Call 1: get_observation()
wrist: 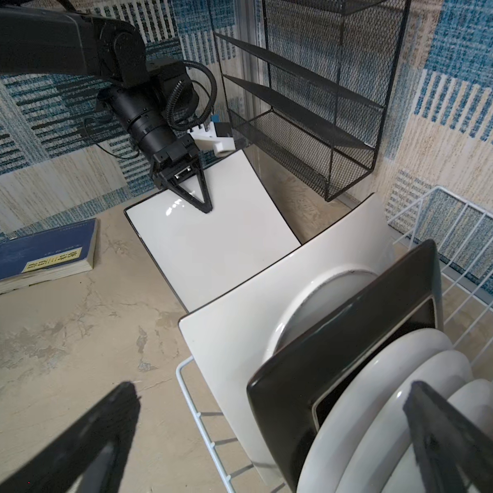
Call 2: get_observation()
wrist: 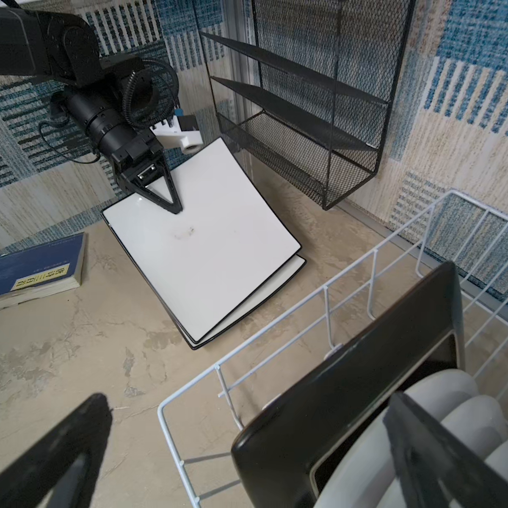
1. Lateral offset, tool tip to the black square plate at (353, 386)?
Looks like 6.4 cm to the right.
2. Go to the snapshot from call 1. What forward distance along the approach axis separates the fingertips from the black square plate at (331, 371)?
7.1 cm more.
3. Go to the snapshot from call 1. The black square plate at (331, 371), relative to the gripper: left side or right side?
right
